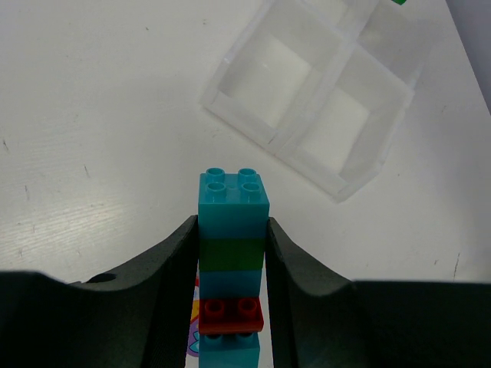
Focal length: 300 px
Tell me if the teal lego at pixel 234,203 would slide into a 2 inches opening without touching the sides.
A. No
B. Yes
B
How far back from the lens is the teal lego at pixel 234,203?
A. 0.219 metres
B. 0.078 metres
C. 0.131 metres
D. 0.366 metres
C
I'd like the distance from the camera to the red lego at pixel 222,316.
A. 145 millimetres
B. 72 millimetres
A
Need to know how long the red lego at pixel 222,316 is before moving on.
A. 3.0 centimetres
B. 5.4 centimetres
A
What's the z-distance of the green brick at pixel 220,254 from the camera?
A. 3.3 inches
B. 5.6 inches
B
